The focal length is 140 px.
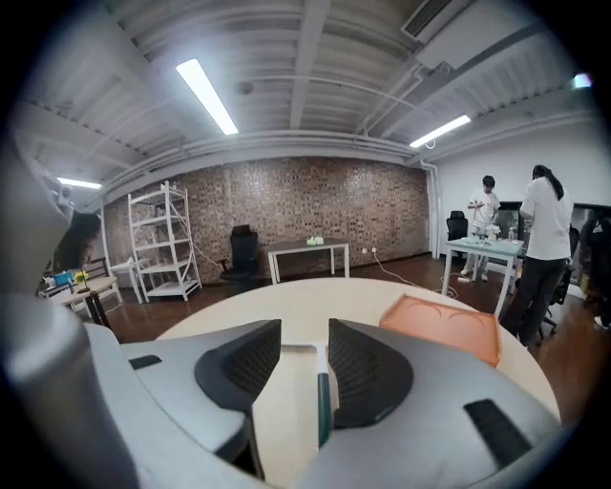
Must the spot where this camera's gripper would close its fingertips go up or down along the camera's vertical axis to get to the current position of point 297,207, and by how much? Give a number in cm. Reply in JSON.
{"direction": "up", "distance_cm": 71.3}

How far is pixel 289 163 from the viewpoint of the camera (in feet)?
7.824

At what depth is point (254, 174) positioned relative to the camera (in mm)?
2305

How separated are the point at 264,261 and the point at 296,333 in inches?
90.72

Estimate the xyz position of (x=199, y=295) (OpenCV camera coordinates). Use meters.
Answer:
(-1.844, 0.871, 2.037)

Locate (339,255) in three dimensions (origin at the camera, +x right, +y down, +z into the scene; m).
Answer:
(0.629, 0.214, 2.764)

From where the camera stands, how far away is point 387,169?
2.732 m

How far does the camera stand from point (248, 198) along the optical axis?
2345 millimetres

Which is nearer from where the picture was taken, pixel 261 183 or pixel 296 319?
pixel 296 319

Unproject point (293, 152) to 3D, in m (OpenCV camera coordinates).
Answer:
(-0.247, -1.673, 2.338)

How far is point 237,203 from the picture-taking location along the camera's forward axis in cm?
231.9

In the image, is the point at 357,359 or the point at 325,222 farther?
the point at 325,222

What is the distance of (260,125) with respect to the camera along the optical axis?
2003 mm

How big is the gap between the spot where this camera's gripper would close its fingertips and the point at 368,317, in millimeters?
394

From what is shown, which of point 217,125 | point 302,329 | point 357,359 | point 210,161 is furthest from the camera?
point 210,161

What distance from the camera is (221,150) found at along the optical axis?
2020 millimetres

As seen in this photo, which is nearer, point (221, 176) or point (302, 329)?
point (302, 329)

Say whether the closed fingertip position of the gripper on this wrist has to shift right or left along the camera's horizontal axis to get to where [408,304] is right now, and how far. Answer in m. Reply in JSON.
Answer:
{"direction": "right", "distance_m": 0.254}

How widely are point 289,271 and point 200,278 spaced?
1.753 metres

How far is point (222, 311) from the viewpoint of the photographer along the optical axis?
44.7 cm

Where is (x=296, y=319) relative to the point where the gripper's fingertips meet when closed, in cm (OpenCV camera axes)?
(-2.7, 18.3, 31.6)

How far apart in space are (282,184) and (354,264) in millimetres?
2080

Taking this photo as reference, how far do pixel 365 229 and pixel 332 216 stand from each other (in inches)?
29.51

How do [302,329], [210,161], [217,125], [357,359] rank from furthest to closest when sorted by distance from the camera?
[210,161] → [217,125] → [302,329] → [357,359]

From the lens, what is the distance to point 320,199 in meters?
2.563

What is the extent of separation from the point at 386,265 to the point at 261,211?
2746mm

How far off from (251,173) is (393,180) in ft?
9.759
